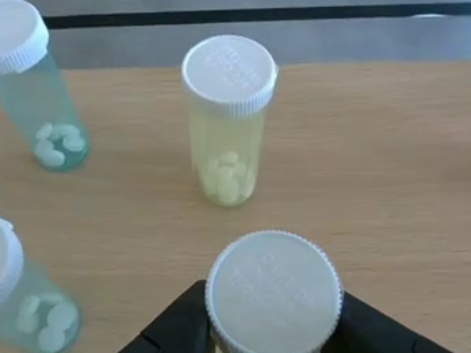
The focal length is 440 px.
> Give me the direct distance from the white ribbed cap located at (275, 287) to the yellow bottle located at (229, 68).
6.8 centimetres.
